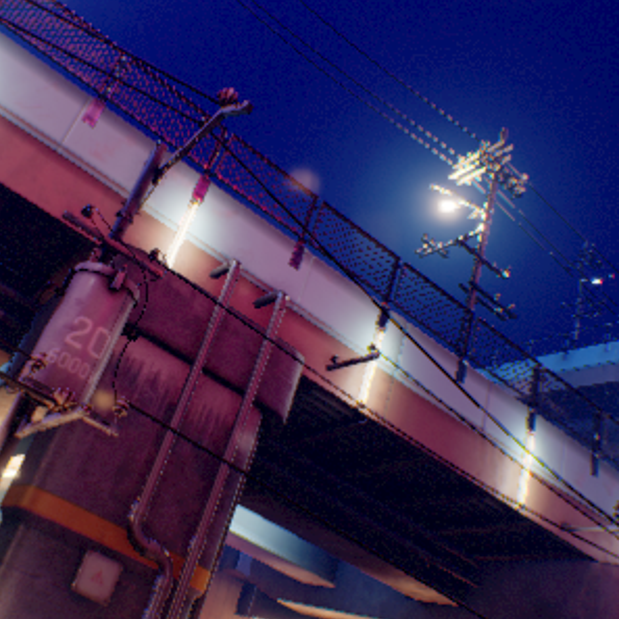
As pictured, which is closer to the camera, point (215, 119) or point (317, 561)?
point (215, 119)

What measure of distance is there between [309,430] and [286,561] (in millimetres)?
8903

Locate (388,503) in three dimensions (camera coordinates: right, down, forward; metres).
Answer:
(1.90, 5.10, 18.20)

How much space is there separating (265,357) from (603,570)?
426 inches

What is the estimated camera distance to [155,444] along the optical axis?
10.3 m

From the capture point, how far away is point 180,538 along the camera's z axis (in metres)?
10.2

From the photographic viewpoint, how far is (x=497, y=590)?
747 inches

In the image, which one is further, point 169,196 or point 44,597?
point 169,196

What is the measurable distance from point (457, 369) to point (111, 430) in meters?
11.4

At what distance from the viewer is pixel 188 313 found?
11161mm

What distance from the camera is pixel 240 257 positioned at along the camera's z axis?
519 inches

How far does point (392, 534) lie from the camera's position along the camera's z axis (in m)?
18.0

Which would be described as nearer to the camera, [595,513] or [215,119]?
[215,119]

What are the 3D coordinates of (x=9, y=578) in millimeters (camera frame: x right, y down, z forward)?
(-4110, 3682, 8519)

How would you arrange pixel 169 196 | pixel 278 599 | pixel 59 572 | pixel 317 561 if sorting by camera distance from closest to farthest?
pixel 59 572 < pixel 169 196 < pixel 317 561 < pixel 278 599

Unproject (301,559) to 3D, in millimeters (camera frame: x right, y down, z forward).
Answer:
(-469, 8468, 22890)

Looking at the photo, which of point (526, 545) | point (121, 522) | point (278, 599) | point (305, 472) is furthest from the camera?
point (278, 599)

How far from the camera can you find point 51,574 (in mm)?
8846

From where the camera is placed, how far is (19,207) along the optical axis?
1144 cm

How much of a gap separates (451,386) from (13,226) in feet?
33.6

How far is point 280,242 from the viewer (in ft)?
45.7

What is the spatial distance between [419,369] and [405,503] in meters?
4.33

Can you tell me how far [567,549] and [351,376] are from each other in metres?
8.01
